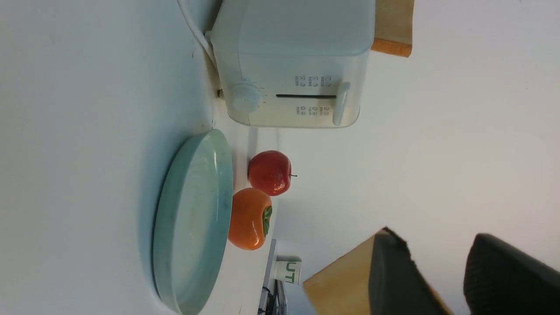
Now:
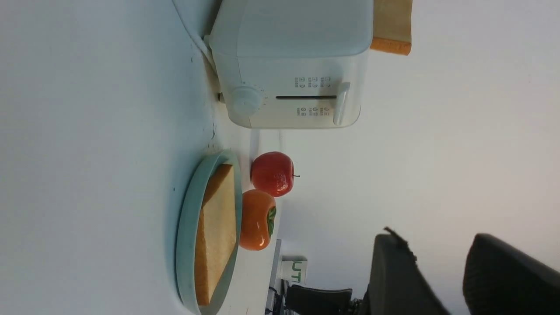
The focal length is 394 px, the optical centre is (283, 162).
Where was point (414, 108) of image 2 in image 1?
[412, 112]
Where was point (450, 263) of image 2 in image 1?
[444, 267]
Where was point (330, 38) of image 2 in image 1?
[332, 38]
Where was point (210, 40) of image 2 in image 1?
[211, 36]
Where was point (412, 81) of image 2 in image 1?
[411, 84]
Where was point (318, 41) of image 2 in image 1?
[319, 40]
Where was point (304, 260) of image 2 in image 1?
[298, 260]
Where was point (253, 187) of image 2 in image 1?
[249, 185]
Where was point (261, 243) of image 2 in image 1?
[256, 242]
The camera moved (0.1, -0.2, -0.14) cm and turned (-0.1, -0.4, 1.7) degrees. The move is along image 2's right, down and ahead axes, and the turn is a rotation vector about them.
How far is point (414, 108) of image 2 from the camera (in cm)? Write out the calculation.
Same point in image 1: (412, 112)
Lens distortion: small
With the camera's turn undone = (412, 112) rotated by (0.1, 0.4, -1.7) degrees = (414, 107)
Parallax in y = 107 − 108 = -1 px, too small to triangulate
Estimated depth ≈ 82.6 cm
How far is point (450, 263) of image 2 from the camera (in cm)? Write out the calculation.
Same point in image 1: (444, 267)
Lens distortion: small
With the camera's turn undone = (444, 267) rotated by (0.1, 0.4, -1.7) degrees = (450, 262)
Parallax in y = 262 − 263 = -1 px, too small to triangulate
Estimated depth ≈ 106.9 cm
